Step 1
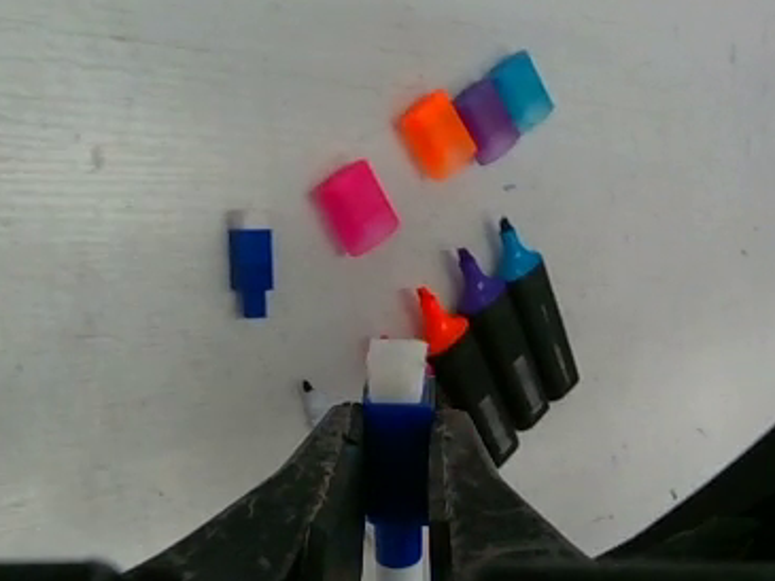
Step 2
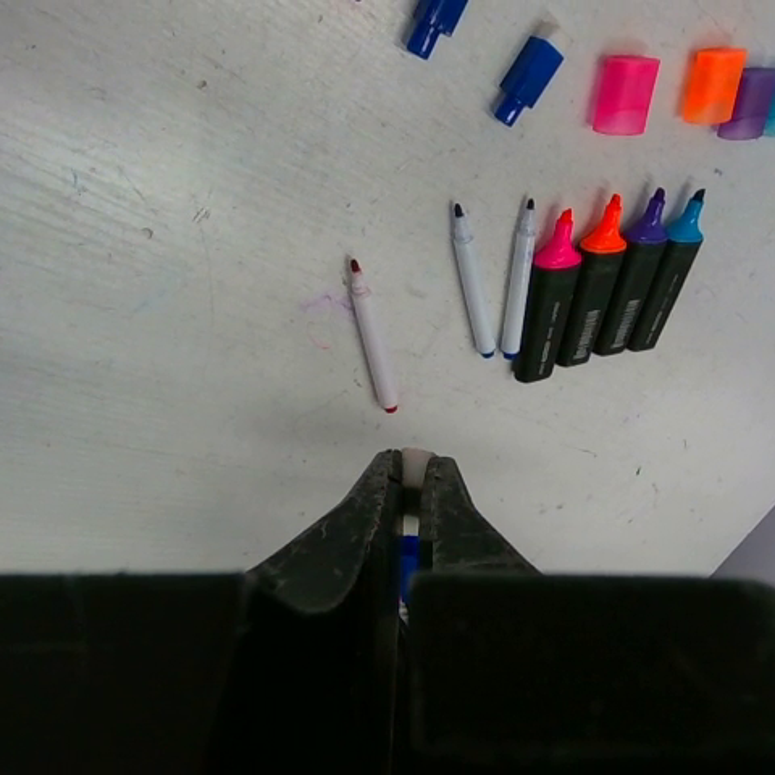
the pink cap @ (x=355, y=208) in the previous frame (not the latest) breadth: 27 mm
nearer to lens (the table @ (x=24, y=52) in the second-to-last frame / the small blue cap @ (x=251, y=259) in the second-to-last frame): The table
